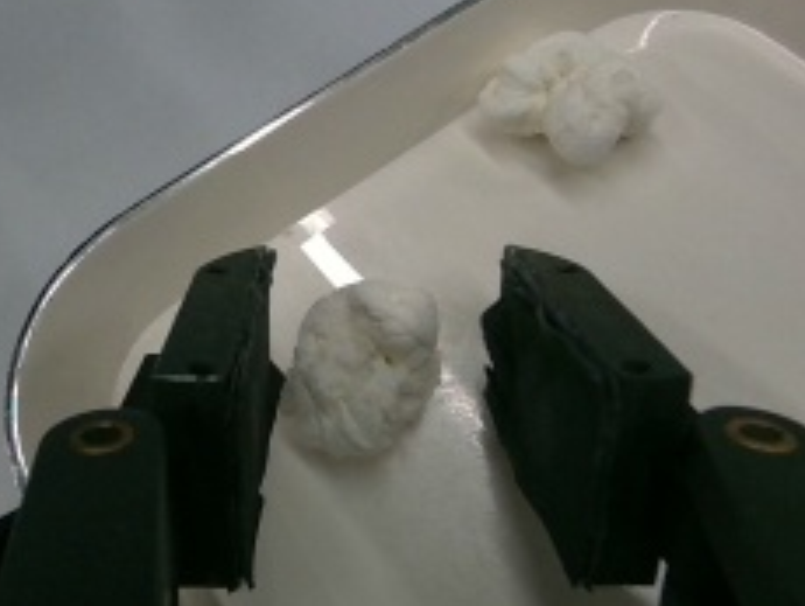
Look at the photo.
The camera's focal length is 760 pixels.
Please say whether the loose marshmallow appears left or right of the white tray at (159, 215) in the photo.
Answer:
Right
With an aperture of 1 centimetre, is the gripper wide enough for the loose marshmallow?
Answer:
Nope
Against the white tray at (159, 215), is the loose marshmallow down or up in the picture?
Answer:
Down
